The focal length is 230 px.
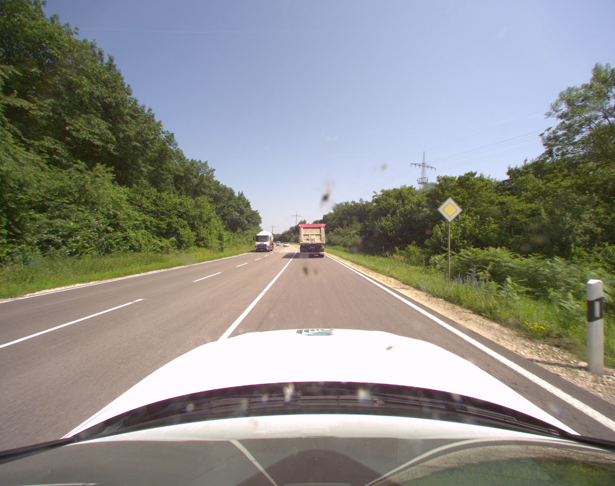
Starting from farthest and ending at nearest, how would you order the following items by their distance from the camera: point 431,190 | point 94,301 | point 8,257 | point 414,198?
point 414,198 > point 431,190 > point 8,257 > point 94,301

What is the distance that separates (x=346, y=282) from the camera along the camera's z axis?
8774 millimetres

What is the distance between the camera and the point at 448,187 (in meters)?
20.9

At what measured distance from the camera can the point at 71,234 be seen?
13718mm

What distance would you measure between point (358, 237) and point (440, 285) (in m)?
31.2

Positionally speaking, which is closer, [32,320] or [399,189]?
[32,320]

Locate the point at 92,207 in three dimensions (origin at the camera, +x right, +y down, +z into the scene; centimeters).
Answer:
(-1520, -232, 1596)

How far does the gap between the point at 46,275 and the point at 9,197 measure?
4.07 meters

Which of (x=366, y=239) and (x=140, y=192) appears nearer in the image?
(x=140, y=192)

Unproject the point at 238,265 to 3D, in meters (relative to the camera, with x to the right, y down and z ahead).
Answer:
(-5.23, 1.67, 16.36)

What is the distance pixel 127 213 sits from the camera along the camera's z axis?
17.8 metres

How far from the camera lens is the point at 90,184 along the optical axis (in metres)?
16.0

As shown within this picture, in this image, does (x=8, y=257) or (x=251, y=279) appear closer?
(x=251, y=279)

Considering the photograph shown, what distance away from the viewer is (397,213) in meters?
26.0

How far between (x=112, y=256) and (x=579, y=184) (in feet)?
100

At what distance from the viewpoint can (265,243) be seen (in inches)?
1547

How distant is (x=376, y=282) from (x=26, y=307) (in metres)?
10.1

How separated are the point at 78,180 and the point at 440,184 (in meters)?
28.8

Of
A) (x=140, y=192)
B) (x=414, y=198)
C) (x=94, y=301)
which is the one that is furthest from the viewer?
(x=414, y=198)

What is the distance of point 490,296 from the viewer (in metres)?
5.51

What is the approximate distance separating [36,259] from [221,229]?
2512 centimetres

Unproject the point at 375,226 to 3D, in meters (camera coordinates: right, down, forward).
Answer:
(7.71, -1.85, 27.76)

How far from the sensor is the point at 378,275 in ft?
36.3
